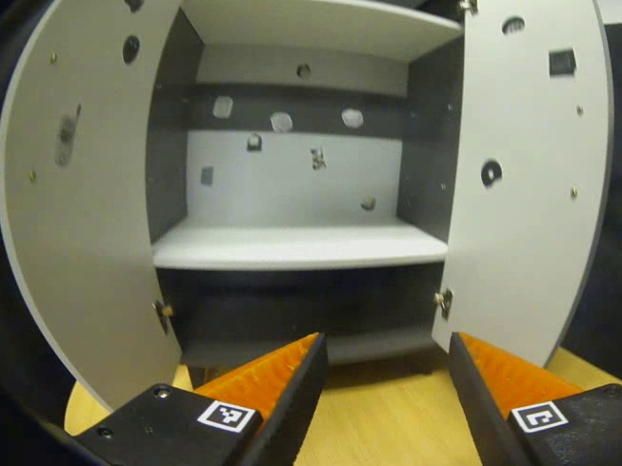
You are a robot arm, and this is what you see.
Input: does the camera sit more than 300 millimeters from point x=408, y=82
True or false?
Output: true
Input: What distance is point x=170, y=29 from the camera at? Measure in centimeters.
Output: approximately 30.0 centimeters
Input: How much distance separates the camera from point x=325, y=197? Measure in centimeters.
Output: approximately 67.8 centimeters
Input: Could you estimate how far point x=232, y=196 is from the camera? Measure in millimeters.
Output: approximately 652 millimeters
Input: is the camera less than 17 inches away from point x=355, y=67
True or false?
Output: false
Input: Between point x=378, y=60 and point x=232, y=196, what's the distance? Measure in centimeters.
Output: approximately 47.2 centimeters
